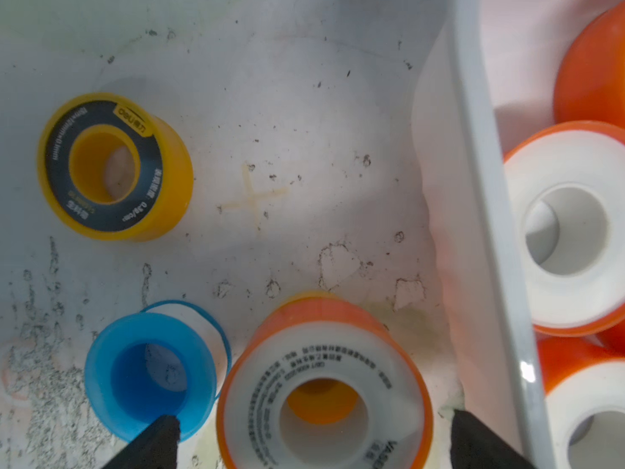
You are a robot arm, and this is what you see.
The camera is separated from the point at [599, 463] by 10.7 centimeters.
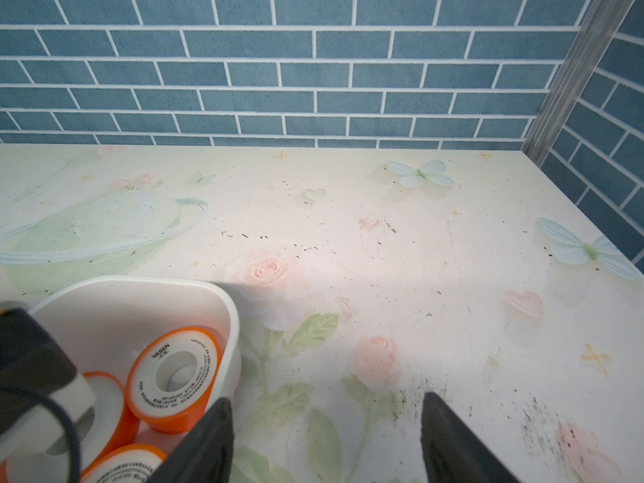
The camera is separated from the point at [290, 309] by 28.4 centimeters.
